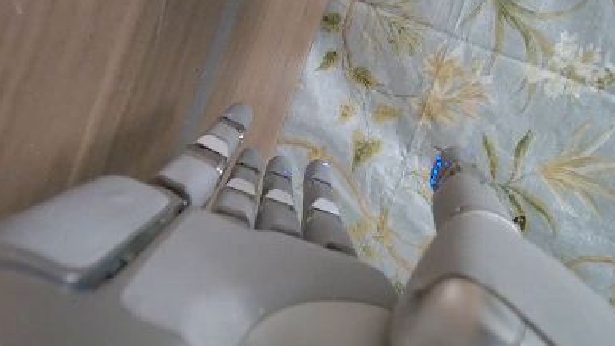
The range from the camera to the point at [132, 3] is 6 inches.
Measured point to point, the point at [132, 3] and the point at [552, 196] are 20 inches apart.
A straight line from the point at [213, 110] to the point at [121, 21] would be 5 inches long.
